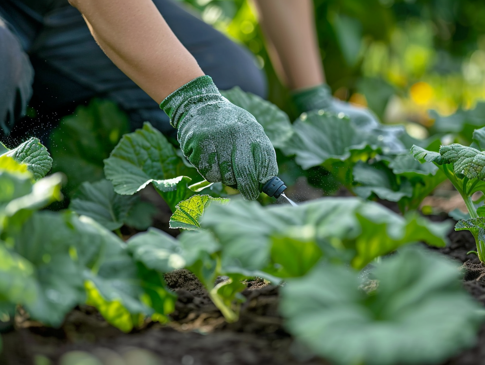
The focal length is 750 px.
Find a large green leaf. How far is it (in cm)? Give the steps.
Location: (323, 227)
Opposite edges: (202, 227), (447, 229)
Apparent size = sqrt((447 - 202)**2 + (229 - 227)**2) = 245 px
Actual size ~ 27.2 cm
Depth = focal length * actual size / apparent size = 750 * 27.2 / 245 = 83.3 cm
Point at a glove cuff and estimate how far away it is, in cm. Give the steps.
Location: (189, 98)
Opposite edges: (165, 113), (213, 82)
Apparent size = sqrt((213 - 165)**2 + (113 - 82)**2) = 57 px
Actual size ~ 8.5 cm
Depth = focal length * actual size / apparent size = 750 * 8.5 / 57 = 111.8 cm
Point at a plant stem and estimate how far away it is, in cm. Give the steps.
Location: (223, 306)
Opposite edges: (210, 290), (234, 321)
Apparent size = sqrt((234 - 210)**2 + (321 - 290)**2) = 39 px
Actual size ~ 4.9 cm
Depth = focal length * actual size / apparent size = 750 * 4.9 / 39 = 94.2 cm
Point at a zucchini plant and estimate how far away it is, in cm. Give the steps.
Location: (280, 241)
Opposite edges: (135, 256), (447, 224)
Apparent size = sqrt((447 - 135)**2 + (256 - 224)**2) = 314 px
Actual size ~ 35.4 cm
Depth = focal length * actual size / apparent size = 750 * 35.4 / 314 = 84.6 cm
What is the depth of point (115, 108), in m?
1.48
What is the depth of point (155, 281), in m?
0.91
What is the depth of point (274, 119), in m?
1.38
